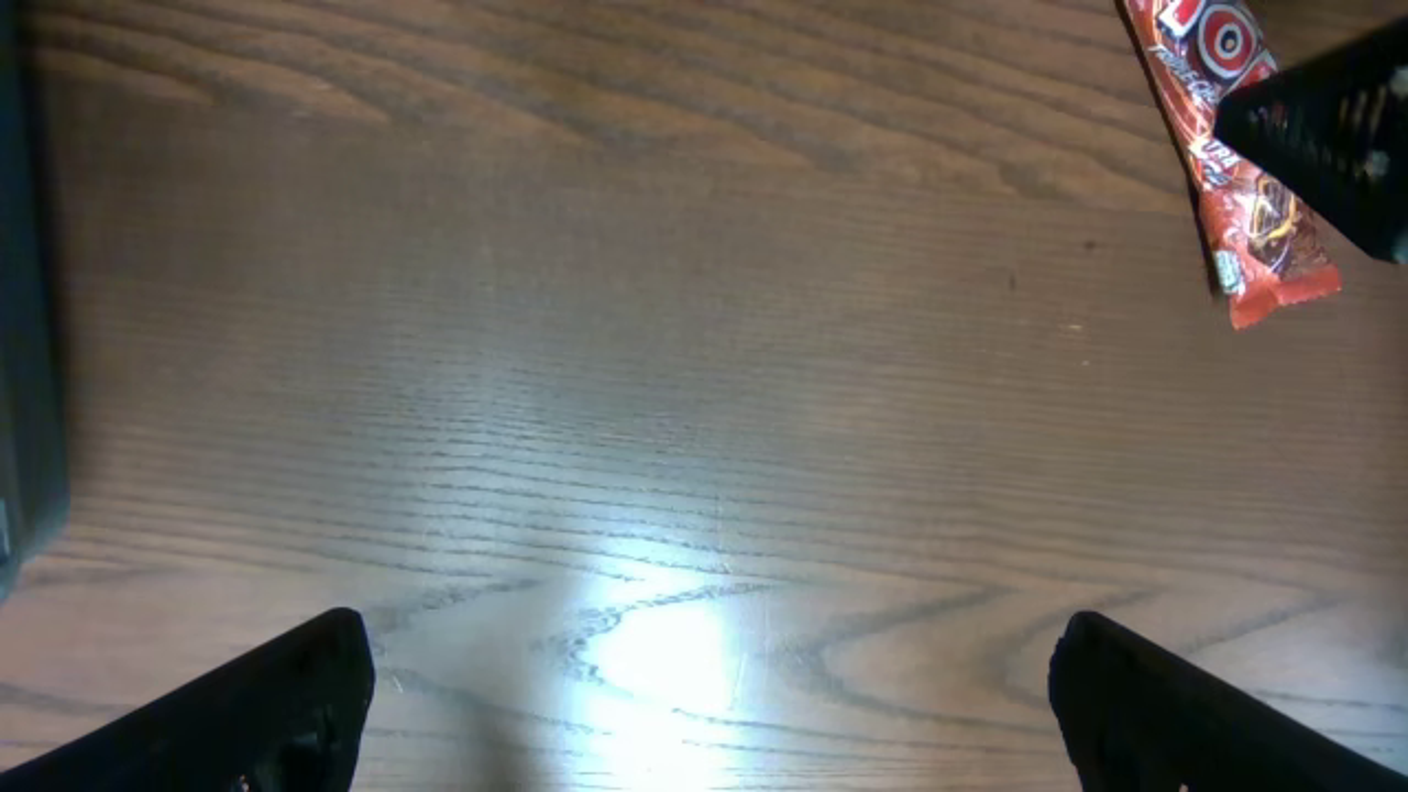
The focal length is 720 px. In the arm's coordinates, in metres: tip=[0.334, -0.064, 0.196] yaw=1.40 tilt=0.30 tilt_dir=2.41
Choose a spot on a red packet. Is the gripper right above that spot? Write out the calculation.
Red packet: pixel (1200, 42)
Where the gripper would land: (626, 379)
Error right in the image ≈ 0.226 m
Error up in the image ≈ 0.135 m
Image right, in the arm's axes = (cos(yaw), sin(yaw)) = (cos(1.40), sin(1.40)) = (0.170, 0.985)
Image up, in the arm's axes = (-sin(yaw), cos(yaw)) = (-0.985, 0.170)
Move = error right * image right + error up * image up = 0.226 * (0.170, 0.985) + 0.135 * (-0.985, 0.170) = (-0.095, 0.246) m
New position = tip + move = (0.334, -0.064) + (-0.095, 0.246) = (0.239, 0.182) m
Distance to move = sqrt((-0.095)^2 + 0.246^2) = 0.264 m
Lined up (within 0.02 m)? 0.264 >= 0.02, so no
